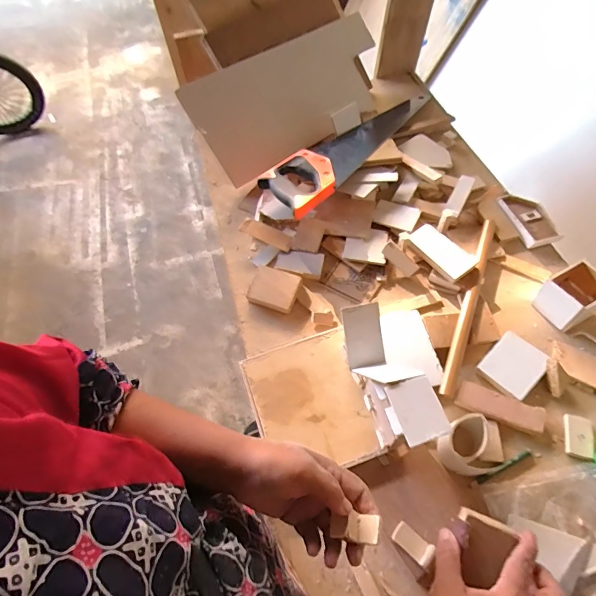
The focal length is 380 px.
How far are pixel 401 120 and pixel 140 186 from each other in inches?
65.73

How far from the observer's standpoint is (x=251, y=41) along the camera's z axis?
29.26 inches

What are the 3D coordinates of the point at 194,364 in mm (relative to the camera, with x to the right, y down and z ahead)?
(-406, 261, 1494)

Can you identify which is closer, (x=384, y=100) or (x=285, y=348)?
(x=285, y=348)

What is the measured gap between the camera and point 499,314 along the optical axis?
578 millimetres

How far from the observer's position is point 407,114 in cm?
81.6

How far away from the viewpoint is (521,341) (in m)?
0.538

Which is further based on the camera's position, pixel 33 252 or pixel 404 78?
pixel 33 252

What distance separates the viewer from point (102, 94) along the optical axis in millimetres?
2400

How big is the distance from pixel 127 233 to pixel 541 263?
1.773 m

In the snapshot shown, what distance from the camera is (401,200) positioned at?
666mm

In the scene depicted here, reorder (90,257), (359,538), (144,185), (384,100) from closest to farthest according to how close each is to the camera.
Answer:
(359,538) < (384,100) < (90,257) < (144,185)

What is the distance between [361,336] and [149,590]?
0.947 feet

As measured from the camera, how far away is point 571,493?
0.447 metres

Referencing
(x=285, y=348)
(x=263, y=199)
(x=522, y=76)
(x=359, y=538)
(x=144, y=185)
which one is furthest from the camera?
(x=144, y=185)

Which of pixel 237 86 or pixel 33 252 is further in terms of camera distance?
pixel 33 252

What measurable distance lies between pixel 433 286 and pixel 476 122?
37.17 inches

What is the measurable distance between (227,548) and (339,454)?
0.173 m

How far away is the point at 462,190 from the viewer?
0.668 metres

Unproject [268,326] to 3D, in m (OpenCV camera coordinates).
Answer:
(-0.045, 0.044, 0.588)

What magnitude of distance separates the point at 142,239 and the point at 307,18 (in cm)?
140.3

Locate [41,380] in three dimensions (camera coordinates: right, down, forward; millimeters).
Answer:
(-212, 69, 315)

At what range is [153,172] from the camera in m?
2.075
